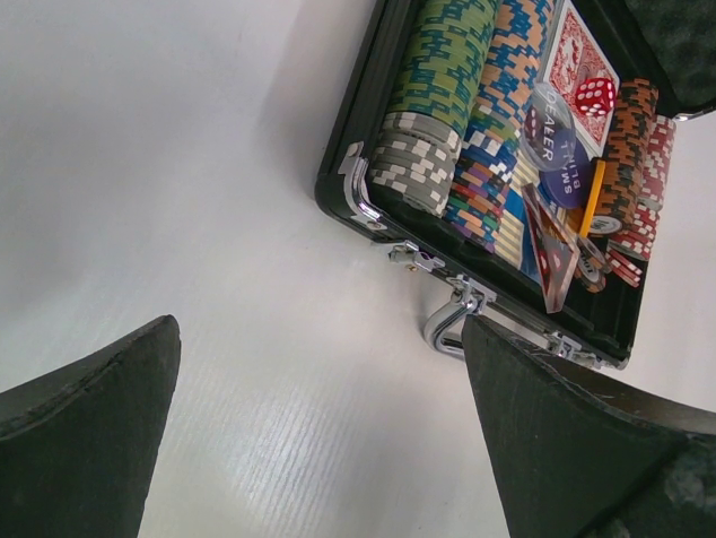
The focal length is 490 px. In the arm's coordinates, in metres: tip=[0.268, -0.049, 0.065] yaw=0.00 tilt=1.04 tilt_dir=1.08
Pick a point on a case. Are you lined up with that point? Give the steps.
Case: at (714, 46)
Going straight down, the gripper lands at: (231, 310)
Gap right in the image ≈ 0.334 m
Gap up in the image ≈ 0.168 m
Image right, in the arm's axes = (cos(yaw), sin(yaw)) = (cos(0.00), sin(0.00)) = (1.000, 0.000)
Image up, in the arm's axes = (-sin(yaw), cos(yaw)) = (0.000, 1.000)
Move = gap right × image right + gap up × image up = 0.334 × (1.000, 0.000) + 0.168 × (0.000, 1.000) = (0.334, 0.168) m
New position = tip + move = (0.268, -0.049) + (0.334, 0.168) = (0.602, 0.119) m
Length of the move = √(0.334² + 0.168²) = 0.374 m
Lined up (within 0.02 m)? 0.374 ≥ 0.02, so no
